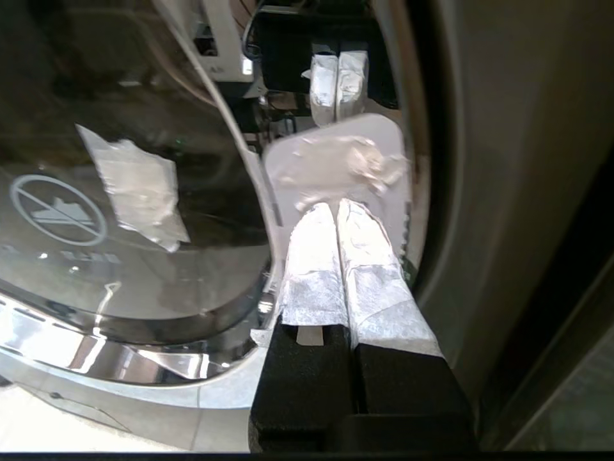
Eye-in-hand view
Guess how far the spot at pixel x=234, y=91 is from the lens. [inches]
Maybe 5.8 inches.

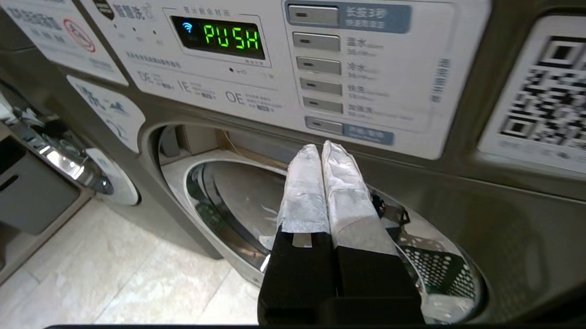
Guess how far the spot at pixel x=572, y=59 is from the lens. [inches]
Maybe 5.0 inches.

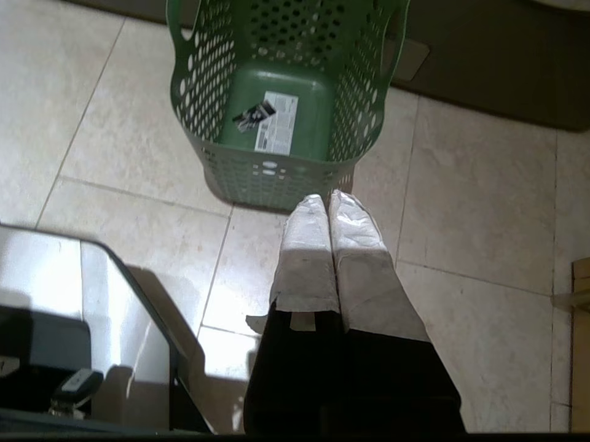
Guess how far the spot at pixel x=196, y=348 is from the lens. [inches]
Maybe 27.9 inches.

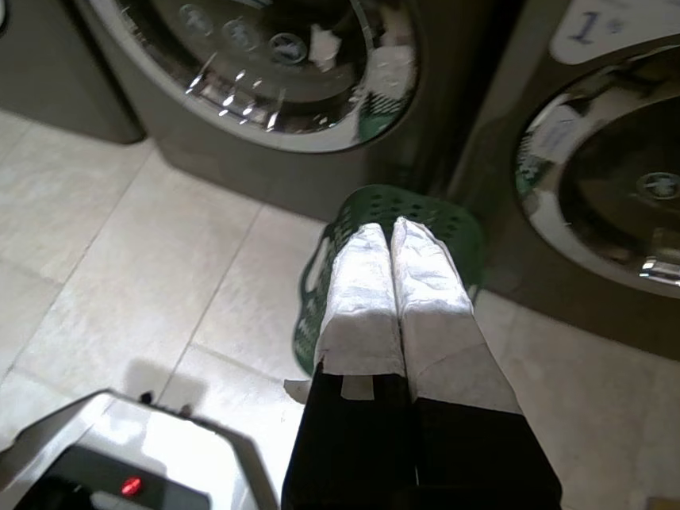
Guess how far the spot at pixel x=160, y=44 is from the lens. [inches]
Maybe 35.1 inches.

